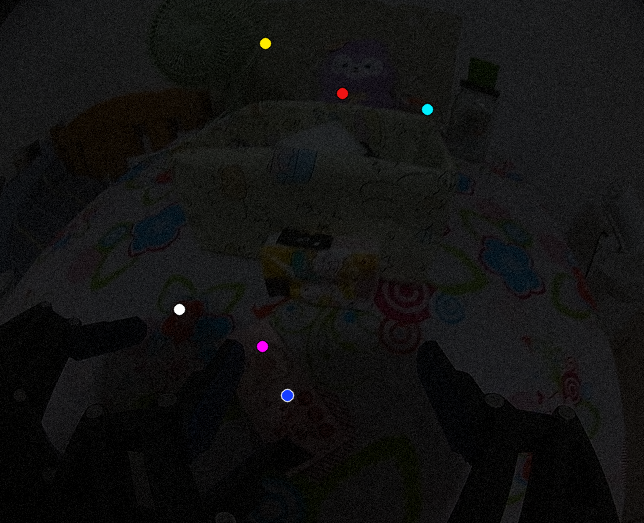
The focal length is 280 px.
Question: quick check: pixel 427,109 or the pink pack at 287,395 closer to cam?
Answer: pink pack at 287,395

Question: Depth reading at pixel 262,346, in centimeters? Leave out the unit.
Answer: 15.9

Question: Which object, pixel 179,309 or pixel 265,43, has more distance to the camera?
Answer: pixel 265,43

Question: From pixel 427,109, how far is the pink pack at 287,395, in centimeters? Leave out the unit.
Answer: 47.8

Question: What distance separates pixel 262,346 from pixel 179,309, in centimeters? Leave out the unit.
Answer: 8.0

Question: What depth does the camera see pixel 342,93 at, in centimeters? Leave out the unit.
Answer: 40.2

